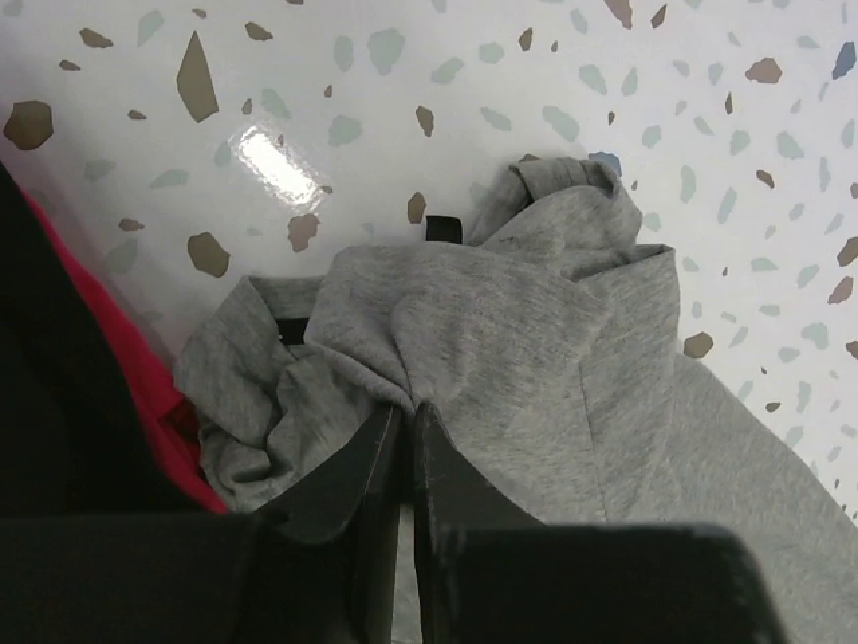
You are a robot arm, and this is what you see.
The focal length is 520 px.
(1) Is the grey fabric at [535, 336] positioned less than 4 inches from the arm's fingertips?
A: Yes
B: No
Solution: A
(2) How far left/right must the TCP travel to sit in line with the red strip at [141, 369]?
A: right 3.8 inches
B: left 3.8 inches
Solution: B
(3) What forward distance along the gripper's pointing direction separates the fingertips from the red strip at [141, 369]?
A: 1.2 inches
B: 0.7 inches
C: 2.1 inches
Solution: A
